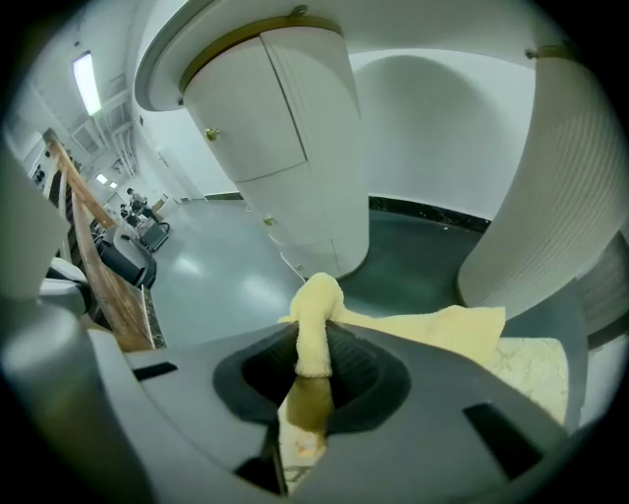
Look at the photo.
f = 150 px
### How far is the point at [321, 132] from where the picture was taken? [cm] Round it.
~22 centimeters.

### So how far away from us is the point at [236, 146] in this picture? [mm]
~214 millimeters.

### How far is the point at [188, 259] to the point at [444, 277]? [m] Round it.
~1.82 meters.

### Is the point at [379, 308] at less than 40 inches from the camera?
Yes.

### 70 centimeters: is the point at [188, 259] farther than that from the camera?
Yes.

